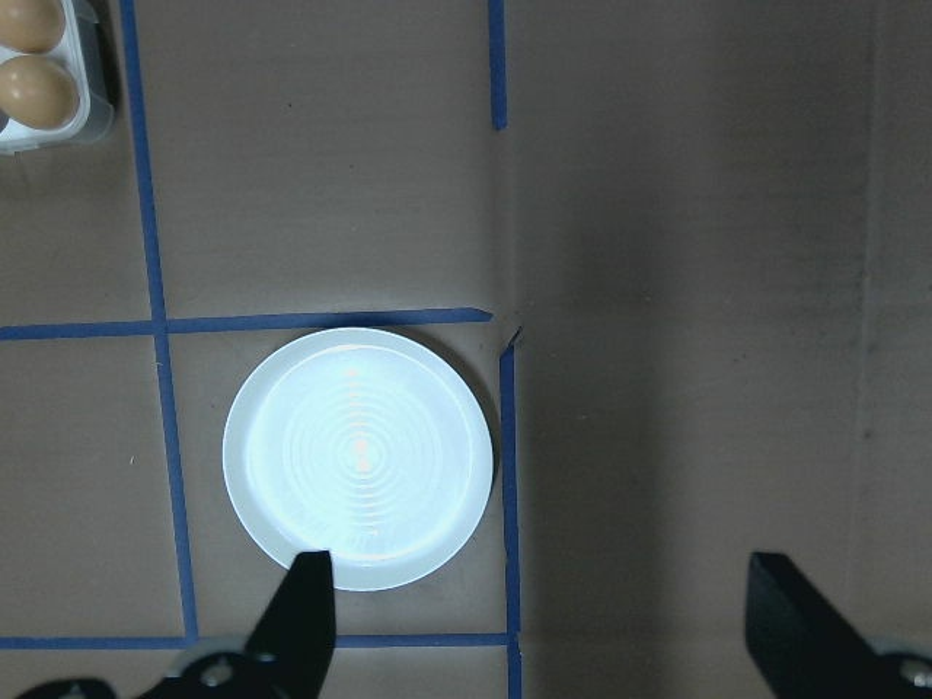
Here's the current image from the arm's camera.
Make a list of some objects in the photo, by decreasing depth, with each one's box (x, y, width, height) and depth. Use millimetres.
- white round plate: [223, 328, 271, 263], 463 mm
- white plastic egg tray: [0, 0, 114, 154], 410 mm
- brown egg: [0, 55, 79, 75], 388 mm

